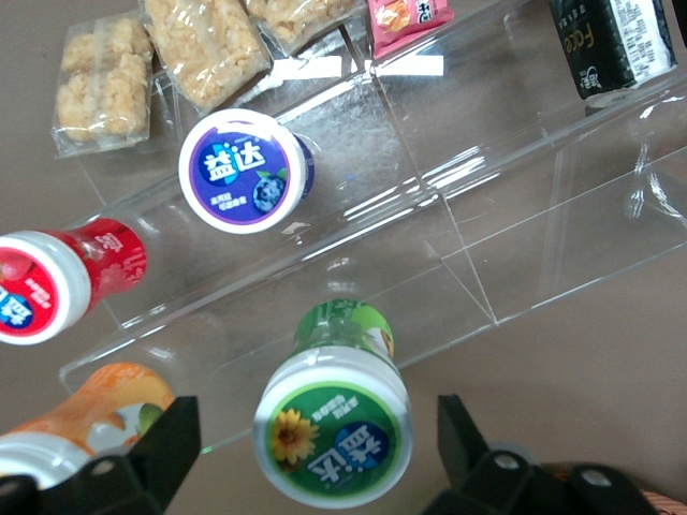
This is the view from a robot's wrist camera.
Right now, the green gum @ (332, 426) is 2cm from the gripper tips.
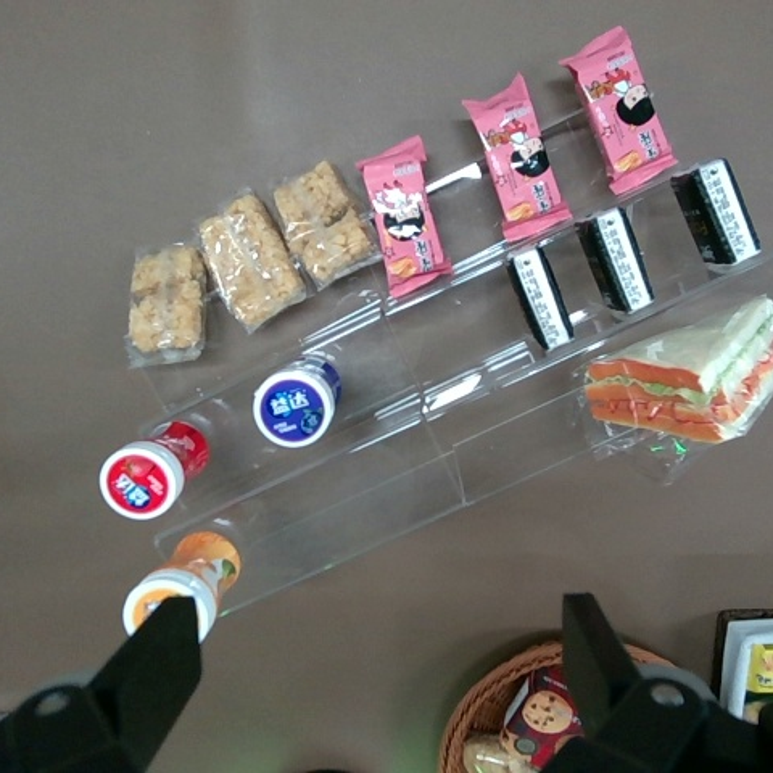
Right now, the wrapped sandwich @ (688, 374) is 26cm from the gripper tips.
